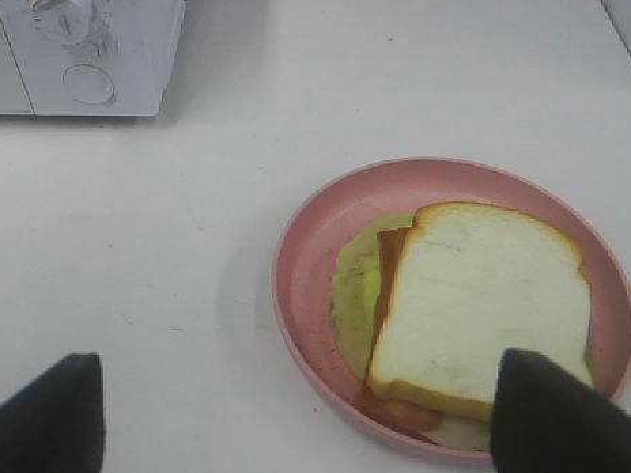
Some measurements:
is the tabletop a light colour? yes, the tabletop is a whitish colour.
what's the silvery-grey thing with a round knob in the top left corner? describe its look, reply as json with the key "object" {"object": "part of a boxy grey appliance or panel with a knob and a circle on its front"}
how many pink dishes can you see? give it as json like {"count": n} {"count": 1}
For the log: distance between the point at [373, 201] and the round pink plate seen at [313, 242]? About 55 mm.
